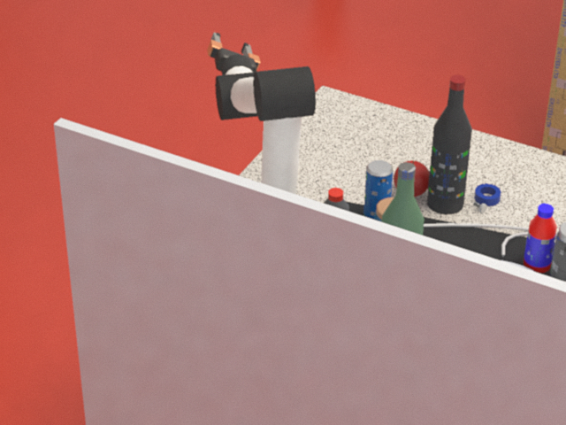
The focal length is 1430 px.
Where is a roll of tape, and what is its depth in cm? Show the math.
Pixel: (489, 190)
Endpoints: (475, 193), (500, 196)
Apparent size = sqrt((500 - 475)^2 + (196 - 193)^2) = 25 px
True size ≈ 5.0 cm
Distance from the camera = focal length * true size / apparent size = 1430 * 5.0 / 25 = 286.0 cm
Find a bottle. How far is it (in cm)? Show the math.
Pixel: (540, 240)
Endpoints: (527, 236), (555, 240)
Apparent size = sqrt((555 - 527)^2 + (240 - 236)^2) = 28 px
True size ≈ 5.3 cm
Distance from the camera = focal length * true size / apparent size = 1430 * 5.3 / 28 = 270.7 cm
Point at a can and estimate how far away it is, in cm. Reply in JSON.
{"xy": [377, 185], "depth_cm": 279.9}
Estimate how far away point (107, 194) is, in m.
2.336
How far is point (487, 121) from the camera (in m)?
4.389
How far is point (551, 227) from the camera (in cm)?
270.3
